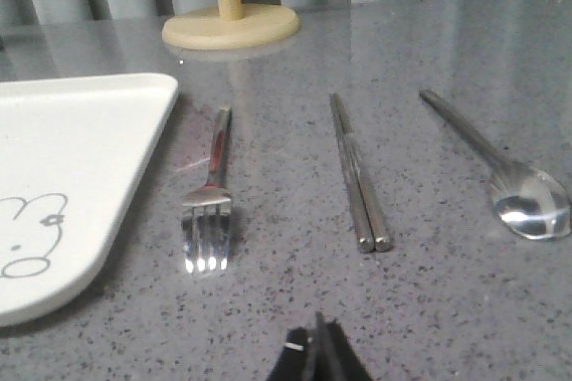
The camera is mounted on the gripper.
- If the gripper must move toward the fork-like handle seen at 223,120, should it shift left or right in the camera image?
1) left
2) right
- 1) left
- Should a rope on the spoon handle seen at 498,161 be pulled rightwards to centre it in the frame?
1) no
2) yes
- 1) no
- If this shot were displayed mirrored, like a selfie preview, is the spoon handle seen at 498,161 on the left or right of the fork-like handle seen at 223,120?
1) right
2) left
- 2) left
